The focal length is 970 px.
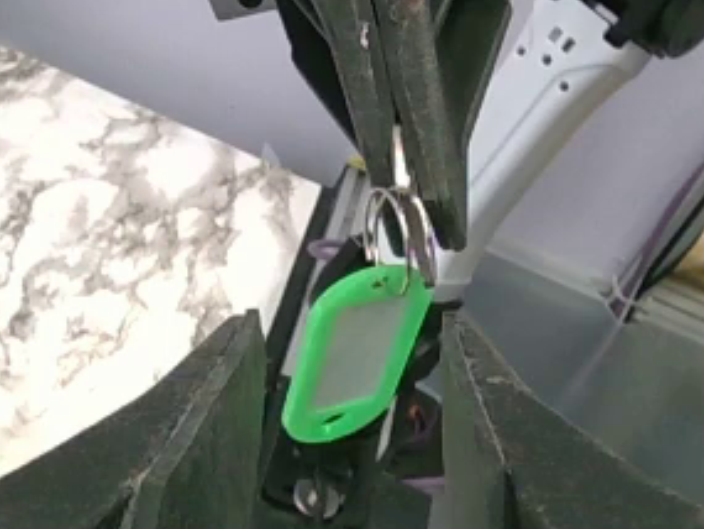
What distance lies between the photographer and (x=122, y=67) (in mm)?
908

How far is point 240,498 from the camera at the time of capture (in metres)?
0.124

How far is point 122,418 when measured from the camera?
10.4 cm

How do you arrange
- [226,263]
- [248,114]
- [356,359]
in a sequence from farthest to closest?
[248,114]
[226,263]
[356,359]

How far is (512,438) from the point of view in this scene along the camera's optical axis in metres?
0.096

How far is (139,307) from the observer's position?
2.315 ft

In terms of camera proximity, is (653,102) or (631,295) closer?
(653,102)

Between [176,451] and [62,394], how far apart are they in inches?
22.14

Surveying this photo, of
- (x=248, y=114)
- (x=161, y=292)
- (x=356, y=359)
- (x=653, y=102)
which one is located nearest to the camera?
(x=356, y=359)

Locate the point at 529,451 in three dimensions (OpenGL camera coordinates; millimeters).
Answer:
(17, -18, -93)

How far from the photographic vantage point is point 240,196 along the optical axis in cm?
84.3

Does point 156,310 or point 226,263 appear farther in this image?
point 226,263

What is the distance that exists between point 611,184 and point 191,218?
0.384 m

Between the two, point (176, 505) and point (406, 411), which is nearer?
point (176, 505)

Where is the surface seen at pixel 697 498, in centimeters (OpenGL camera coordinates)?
(28.2, -19.0, -78.3)

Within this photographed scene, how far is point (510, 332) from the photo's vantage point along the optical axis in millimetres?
848

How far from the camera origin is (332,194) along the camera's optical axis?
0.899m

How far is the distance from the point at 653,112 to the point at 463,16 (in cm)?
68.1

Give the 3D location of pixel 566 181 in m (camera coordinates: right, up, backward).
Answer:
(0.201, 0.077, -0.893)

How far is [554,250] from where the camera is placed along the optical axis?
94.0 cm

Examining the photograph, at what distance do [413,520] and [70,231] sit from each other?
1.079 feet

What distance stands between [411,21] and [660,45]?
38.8cm

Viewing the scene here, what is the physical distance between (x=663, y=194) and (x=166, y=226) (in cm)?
45.0
